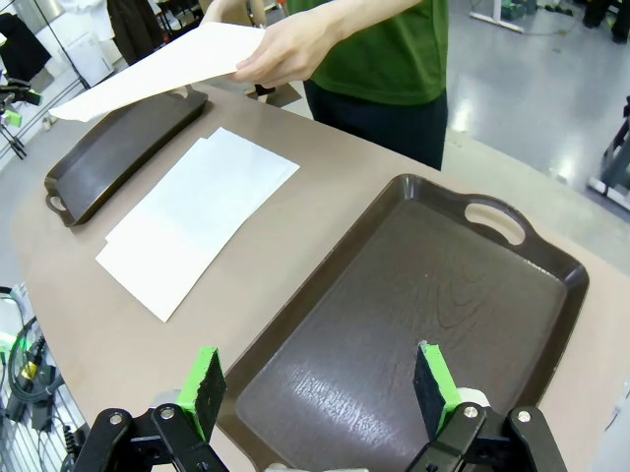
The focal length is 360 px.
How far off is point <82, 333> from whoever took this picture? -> 45.6 cm
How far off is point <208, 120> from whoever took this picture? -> 66.3 cm
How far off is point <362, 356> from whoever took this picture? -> 36.8 cm
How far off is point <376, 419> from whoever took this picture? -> 32.9 cm
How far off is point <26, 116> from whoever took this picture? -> 293.8 cm
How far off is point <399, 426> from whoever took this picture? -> 32.1 cm
